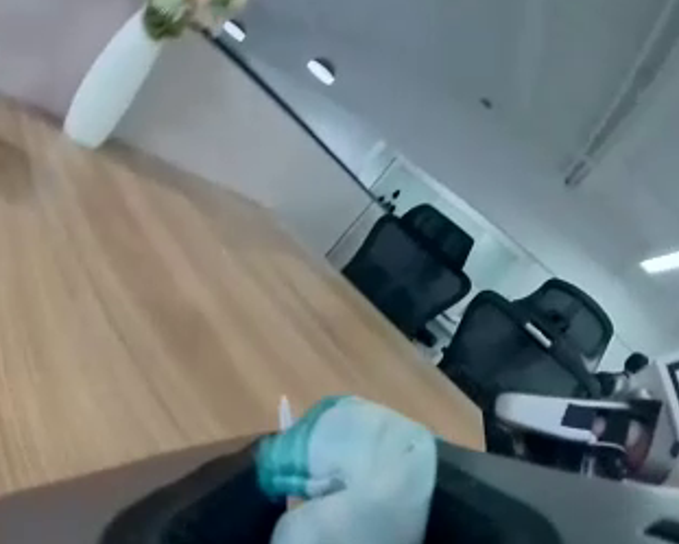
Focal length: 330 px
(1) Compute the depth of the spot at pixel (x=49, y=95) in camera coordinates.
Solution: The spot at pixel (x=49, y=95) sits about 35.8 cm away.
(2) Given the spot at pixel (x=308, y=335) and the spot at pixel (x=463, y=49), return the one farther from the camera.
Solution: My answer is the spot at pixel (x=463, y=49).
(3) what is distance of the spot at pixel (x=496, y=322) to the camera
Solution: The spot at pixel (x=496, y=322) sits about 100.0 cm away.
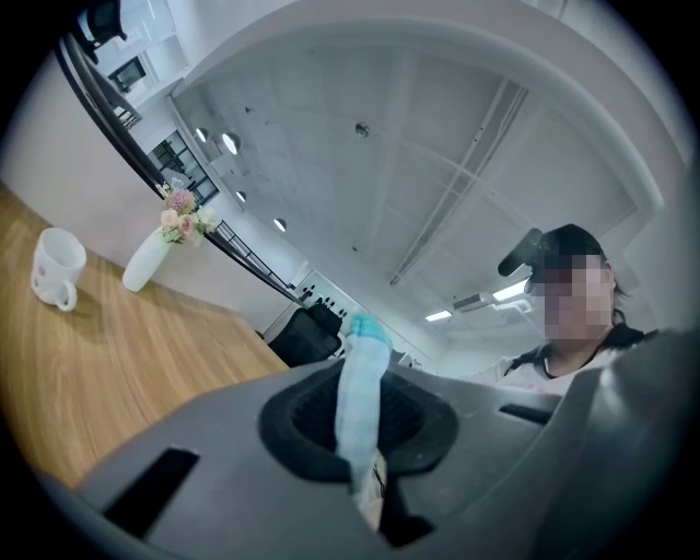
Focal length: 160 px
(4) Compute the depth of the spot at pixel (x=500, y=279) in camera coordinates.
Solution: The spot at pixel (x=500, y=279) sits about 242.4 cm away.
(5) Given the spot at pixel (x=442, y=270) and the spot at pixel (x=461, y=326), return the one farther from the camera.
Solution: My answer is the spot at pixel (x=461, y=326).
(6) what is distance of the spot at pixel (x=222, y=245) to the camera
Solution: The spot at pixel (x=222, y=245) sits about 55.2 cm away.
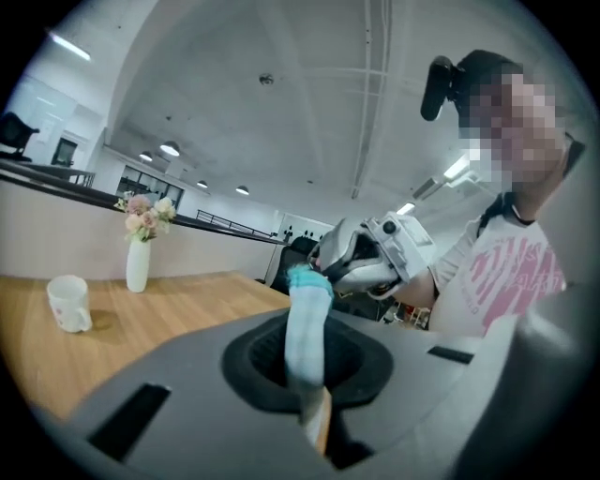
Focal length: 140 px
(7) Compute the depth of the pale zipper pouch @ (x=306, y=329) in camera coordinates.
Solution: The pale zipper pouch @ (x=306, y=329) sits about 7.1 cm away.
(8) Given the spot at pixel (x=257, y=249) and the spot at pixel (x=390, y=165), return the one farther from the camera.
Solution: My answer is the spot at pixel (x=390, y=165).
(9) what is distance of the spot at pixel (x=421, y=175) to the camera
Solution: The spot at pixel (x=421, y=175) sits about 252.9 cm away.
